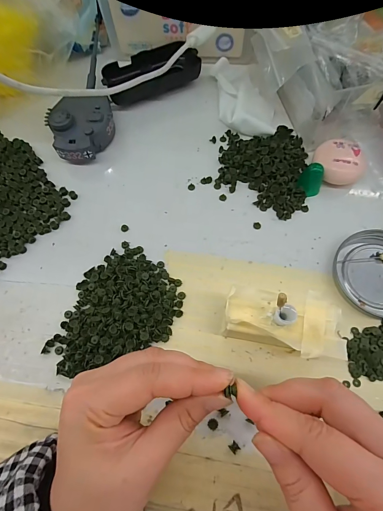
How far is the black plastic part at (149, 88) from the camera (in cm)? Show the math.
Edges: (103, 85), (197, 51)
Physical size ≈ 11.8 cm
Size in the image = √((197 − 103)² + (85 − 51)²) = 100 px
Focal length ≈ 300 px
Distance from the camera = focal length × physical size / size in the image = 300 × 11.8 / 100 = 35.4 cm
